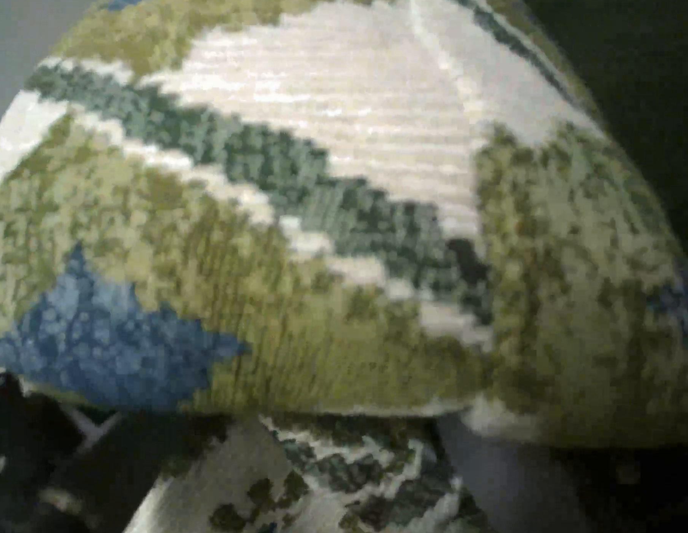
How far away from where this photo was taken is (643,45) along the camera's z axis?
192 mm

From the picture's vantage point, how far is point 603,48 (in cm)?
21.6

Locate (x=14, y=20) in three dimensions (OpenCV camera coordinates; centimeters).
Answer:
(-104.9, -77.0, 85.8)

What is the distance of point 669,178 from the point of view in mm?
154

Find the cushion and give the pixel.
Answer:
(251,193)

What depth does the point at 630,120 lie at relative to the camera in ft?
0.595

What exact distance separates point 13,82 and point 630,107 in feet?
4.475

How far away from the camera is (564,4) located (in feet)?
0.877

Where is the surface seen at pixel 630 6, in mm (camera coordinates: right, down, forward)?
(207, -178, 212)

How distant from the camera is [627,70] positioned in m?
0.195

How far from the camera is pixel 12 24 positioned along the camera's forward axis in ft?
2.801

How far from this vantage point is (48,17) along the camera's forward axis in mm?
925
